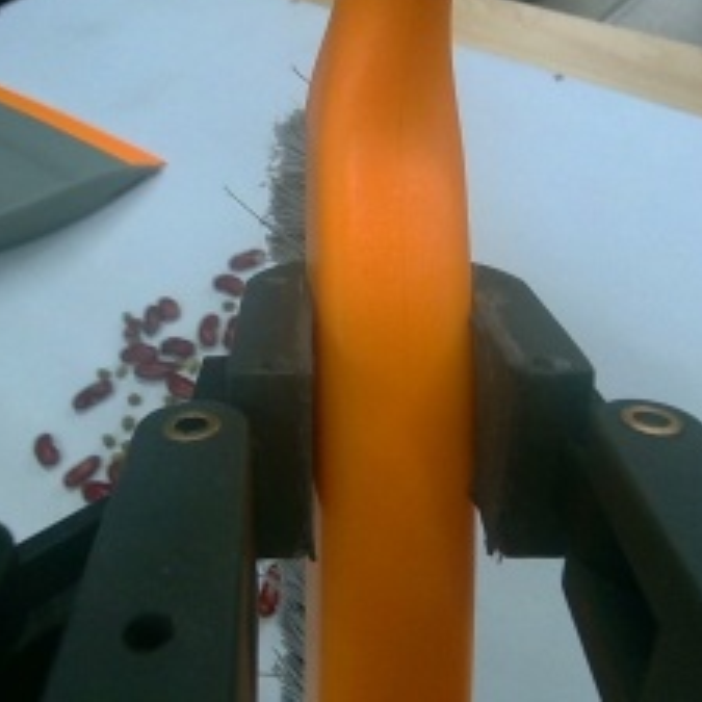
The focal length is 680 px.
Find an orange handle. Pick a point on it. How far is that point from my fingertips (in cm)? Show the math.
Where the fingertips would meet: pixel (383, 366), depth ≈ 11.2 cm
Orange handle: pixel (388, 210), depth ≈ 7.7 cm
Forward = object depth − fingertip depth = 7.7 − 11.2 = -3.5 cm
Right of the fingertips ≈ -0.2 cm
Down from the fingertips ≈ -2.0 cm
Distance = √(forward² + right² + down²) = √((-3.5)² + (-0.2)² + (-2.0)²) = 4.0 cm
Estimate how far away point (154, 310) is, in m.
0.30
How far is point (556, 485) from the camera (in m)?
0.07
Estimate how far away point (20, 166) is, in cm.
37.0
